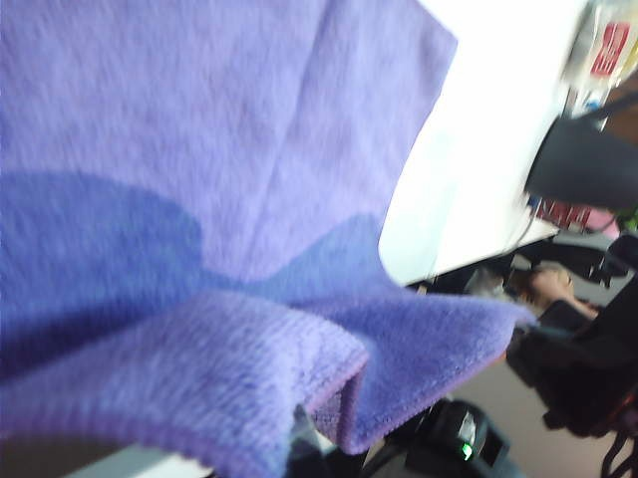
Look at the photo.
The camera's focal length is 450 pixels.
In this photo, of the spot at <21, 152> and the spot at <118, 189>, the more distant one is the spot at <118, 189>.
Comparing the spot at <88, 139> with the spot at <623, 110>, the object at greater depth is the spot at <623, 110>.
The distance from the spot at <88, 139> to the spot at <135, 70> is 2.5 cm.
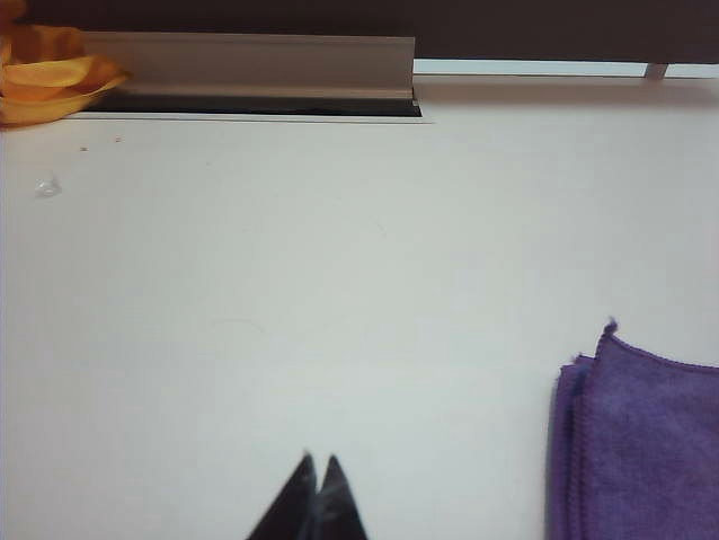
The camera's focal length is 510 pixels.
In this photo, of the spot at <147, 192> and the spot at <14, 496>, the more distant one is the spot at <147, 192>.
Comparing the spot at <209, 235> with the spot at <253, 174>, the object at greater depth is the spot at <253, 174>.
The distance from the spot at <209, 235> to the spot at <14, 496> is 19.1 cm.
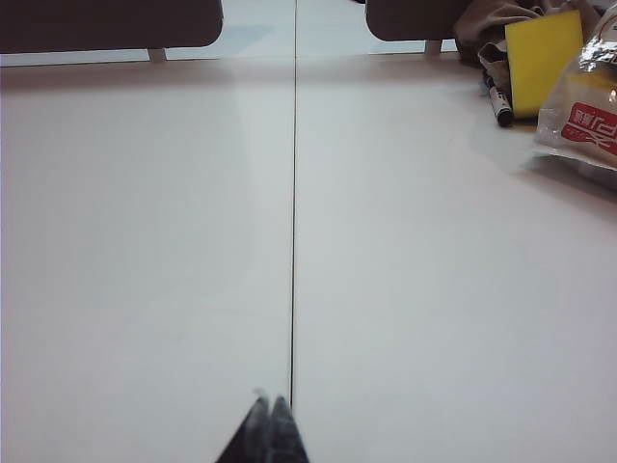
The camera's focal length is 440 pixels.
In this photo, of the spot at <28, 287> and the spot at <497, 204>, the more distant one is the spot at <497, 204>.
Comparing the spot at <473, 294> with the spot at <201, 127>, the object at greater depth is the spot at <201, 127>.
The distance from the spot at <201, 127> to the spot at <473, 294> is 32.6 cm.
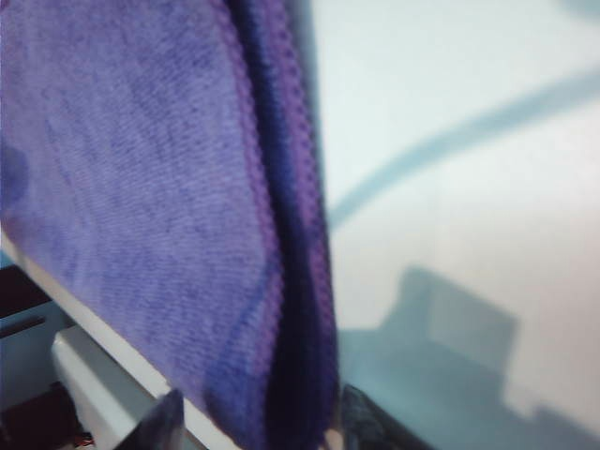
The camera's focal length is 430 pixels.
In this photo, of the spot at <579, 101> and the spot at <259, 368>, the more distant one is the spot at <259, 368>.
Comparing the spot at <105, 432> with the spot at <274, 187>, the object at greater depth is the spot at <105, 432>.
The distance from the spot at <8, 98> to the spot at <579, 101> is 26.1 cm.
